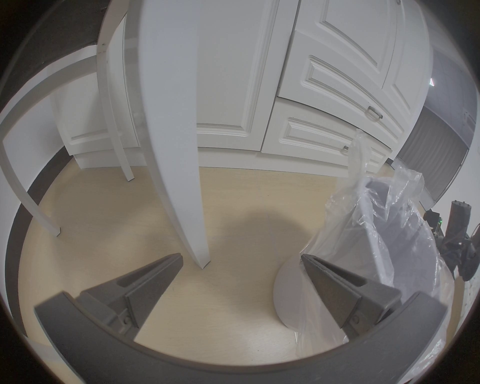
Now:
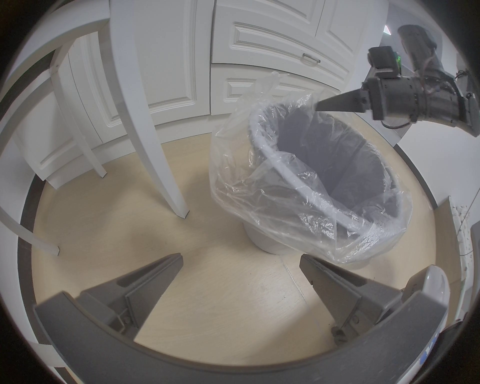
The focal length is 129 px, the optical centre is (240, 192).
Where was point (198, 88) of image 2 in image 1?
[256, 120]
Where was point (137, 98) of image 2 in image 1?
[180, 131]
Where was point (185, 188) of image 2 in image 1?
[212, 231]
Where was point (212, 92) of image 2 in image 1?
[269, 129]
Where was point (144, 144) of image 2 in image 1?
[178, 208]
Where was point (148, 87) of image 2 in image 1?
[202, 104]
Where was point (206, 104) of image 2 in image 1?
[258, 140]
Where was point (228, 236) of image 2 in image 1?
[246, 304]
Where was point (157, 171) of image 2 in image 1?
[188, 236]
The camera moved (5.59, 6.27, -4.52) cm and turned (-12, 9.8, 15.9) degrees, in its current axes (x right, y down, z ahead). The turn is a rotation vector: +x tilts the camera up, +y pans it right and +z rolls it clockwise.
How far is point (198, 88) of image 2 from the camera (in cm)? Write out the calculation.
Same point in image 1: (256, 120)
Lens distortion: too large to triangulate
Depth by eye ~ 33.0 cm
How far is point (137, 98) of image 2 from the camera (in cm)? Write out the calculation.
Same point in image 1: (180, 131)
Lens distortion: too large to triangulate
Depth by eye ~ 8.7 cm
